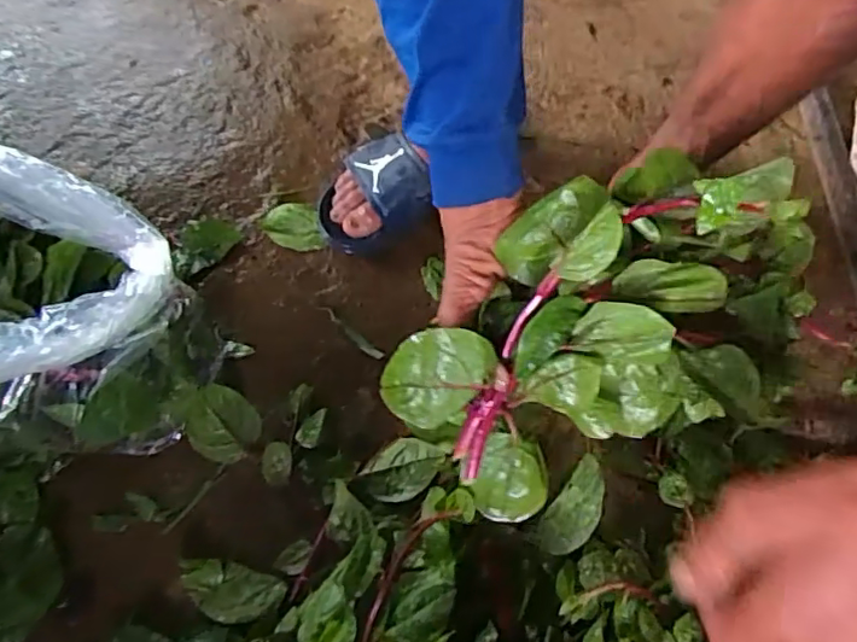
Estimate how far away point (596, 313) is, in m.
0.369
